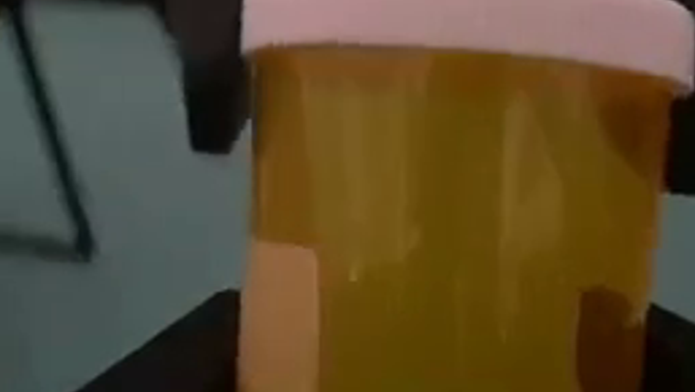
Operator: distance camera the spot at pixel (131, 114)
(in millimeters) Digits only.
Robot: 515
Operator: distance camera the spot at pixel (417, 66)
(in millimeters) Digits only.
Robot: 74
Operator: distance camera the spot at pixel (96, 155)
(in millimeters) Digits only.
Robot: 484
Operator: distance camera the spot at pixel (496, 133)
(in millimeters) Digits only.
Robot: 74
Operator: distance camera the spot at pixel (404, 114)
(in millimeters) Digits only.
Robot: 75
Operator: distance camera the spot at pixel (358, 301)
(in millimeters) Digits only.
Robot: 76
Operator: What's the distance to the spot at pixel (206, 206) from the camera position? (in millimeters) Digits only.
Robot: 442
